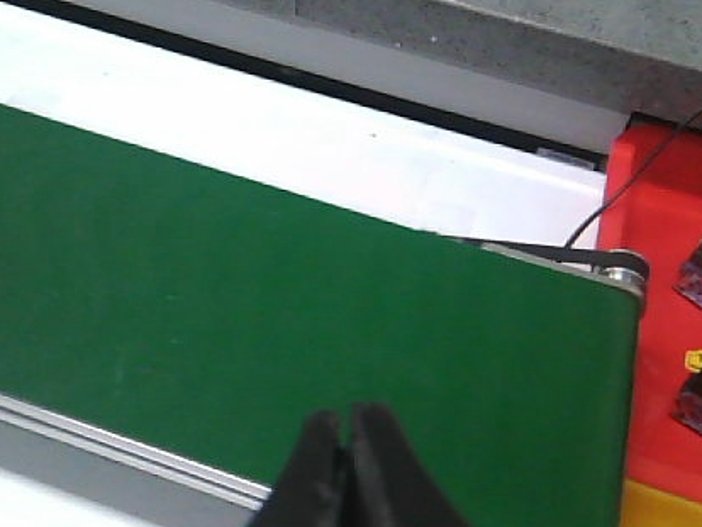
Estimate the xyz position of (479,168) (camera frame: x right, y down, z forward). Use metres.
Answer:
(0.082, -0.061, 0.537)

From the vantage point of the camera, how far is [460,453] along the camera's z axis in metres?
0.325

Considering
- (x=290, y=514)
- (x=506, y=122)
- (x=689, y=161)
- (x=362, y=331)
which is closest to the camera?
(x=290, y=514)

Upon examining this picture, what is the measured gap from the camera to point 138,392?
32.8 centimetres

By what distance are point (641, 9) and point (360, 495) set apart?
481mm

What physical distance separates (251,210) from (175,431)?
0.121 m

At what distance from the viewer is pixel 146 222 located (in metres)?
0.387

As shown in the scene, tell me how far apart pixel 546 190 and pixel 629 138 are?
0.059 meters

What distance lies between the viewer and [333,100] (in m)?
0.569

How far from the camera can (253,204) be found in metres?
0.401

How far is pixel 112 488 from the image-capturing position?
0.374 meters

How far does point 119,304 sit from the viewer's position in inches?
13.97

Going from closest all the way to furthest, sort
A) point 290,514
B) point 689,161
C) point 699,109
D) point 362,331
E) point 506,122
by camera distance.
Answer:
point 290,514 → point 362,331 → point 699,109 → point 689,161 → point 506,122

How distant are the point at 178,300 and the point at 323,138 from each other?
0.215 metres

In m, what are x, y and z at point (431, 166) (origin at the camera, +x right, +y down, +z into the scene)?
(0.052, -0.062, 0.535)

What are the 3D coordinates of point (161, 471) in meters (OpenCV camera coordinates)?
(-0.072, 0.079, 0.318)

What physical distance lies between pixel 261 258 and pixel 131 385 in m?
0.085

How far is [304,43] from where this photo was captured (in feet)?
1.812

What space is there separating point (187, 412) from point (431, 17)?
28.9cm

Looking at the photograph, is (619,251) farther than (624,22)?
No

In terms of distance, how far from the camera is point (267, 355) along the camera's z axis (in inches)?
13.62

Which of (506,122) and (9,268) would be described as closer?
(9,268)
